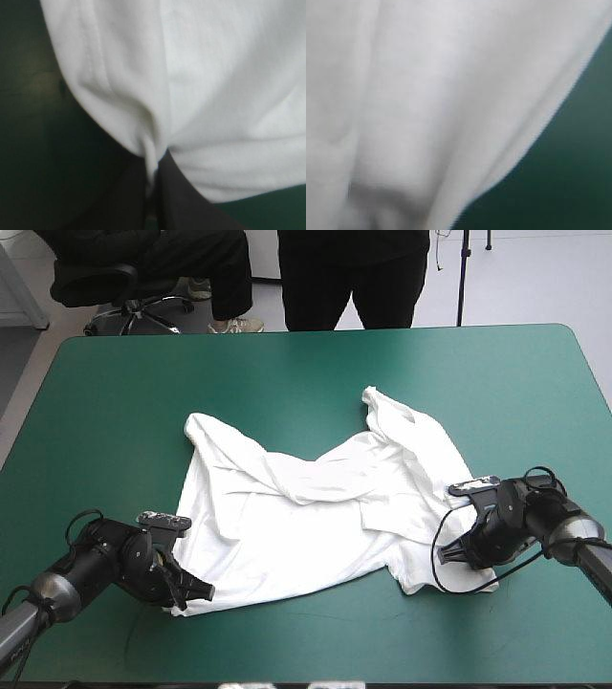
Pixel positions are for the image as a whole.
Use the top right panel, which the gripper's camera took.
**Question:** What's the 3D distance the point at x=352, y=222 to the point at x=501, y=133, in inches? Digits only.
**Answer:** 1.5

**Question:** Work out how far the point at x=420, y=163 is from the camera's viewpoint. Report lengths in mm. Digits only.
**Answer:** 106

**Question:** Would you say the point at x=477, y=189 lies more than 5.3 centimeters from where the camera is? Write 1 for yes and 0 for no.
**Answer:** 1

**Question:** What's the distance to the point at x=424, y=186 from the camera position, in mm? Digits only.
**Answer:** 107

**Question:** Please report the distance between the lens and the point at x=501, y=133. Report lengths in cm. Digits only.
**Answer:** 10.3

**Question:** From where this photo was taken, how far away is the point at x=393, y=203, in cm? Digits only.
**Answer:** 10.8

